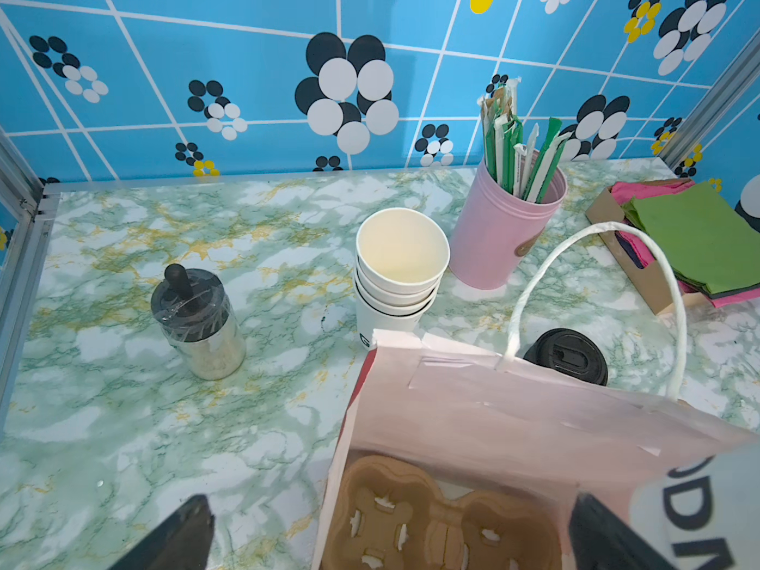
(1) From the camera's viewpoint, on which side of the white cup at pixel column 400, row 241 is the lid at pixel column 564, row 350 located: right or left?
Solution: right
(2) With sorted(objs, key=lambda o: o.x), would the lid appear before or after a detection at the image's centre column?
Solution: after
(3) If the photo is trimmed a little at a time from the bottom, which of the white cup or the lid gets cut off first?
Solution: the lid
